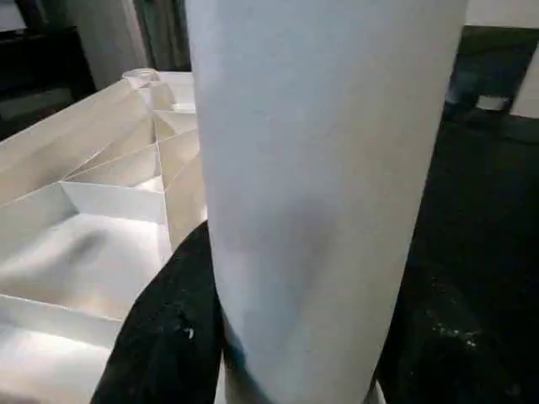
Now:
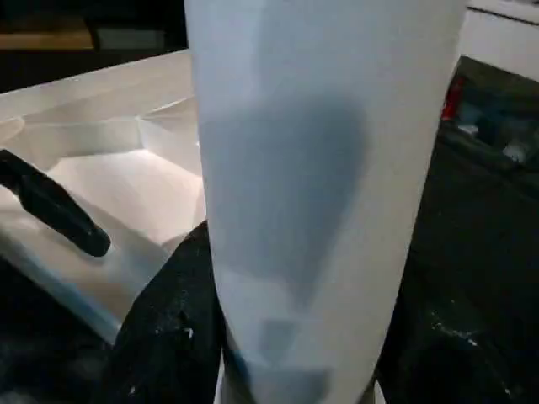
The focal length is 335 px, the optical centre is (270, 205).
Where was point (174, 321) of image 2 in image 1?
on the gripper
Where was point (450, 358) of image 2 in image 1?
on the gripper
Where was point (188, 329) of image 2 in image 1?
on the gripper
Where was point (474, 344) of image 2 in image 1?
on the gripper
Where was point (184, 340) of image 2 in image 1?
on the gripper
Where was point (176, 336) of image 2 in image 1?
on the gripper
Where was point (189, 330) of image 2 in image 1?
on the gripper
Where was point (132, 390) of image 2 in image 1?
on the gripper
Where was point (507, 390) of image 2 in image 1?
on the gripper
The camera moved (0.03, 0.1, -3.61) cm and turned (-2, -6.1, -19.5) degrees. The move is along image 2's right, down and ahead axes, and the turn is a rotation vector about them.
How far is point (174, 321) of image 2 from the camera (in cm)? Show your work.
Same point in image 1: it moves with the camera, so can't triangulate
Depth ≈ 6.2 cm
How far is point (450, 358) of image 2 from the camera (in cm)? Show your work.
Same point in image 1: it moves with the camera, so can't triangulate
Depth ≈ 6.1 cm
